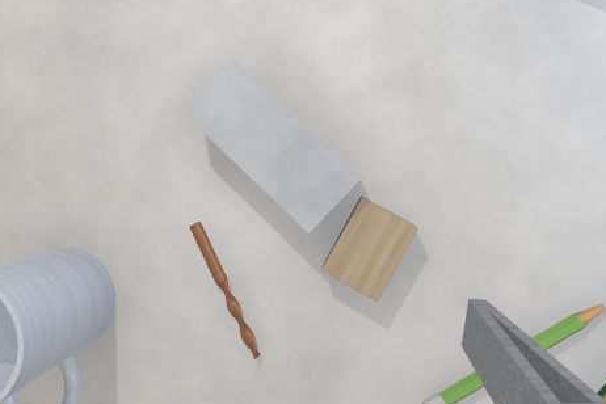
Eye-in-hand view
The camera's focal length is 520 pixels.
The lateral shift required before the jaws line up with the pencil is 18 cm to the right.
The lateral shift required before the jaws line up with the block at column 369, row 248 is 8 cm to the right.
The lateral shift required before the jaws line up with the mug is 10 cm to the left.
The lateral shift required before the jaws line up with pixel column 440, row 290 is 13 cm to the right.
